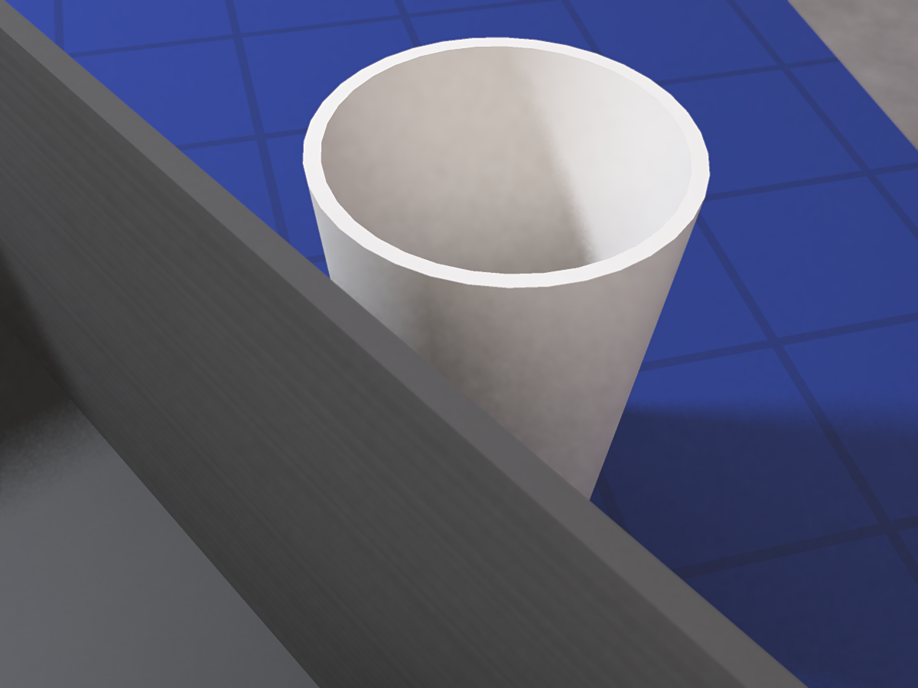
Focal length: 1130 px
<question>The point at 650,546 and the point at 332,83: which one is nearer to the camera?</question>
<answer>The point at 650,546 sits closer.</answer>
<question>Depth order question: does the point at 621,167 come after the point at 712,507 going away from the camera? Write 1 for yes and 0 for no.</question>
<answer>0</answer>
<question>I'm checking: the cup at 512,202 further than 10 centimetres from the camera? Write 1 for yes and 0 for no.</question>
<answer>1</answer>
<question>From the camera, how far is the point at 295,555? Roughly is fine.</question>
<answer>I'd say 19 centimetres.</answer>
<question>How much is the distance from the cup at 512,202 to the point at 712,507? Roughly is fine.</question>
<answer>Somewhere around 9 centimetres.</answer>
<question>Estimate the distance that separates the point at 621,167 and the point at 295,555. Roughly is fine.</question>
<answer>It's about 10 centimetres.</answer>
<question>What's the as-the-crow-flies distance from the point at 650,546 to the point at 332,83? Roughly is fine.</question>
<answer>approx 20 centimetres</answer>
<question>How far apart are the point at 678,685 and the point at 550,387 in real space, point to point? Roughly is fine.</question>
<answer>Approximately 9 centimetres.</answer>
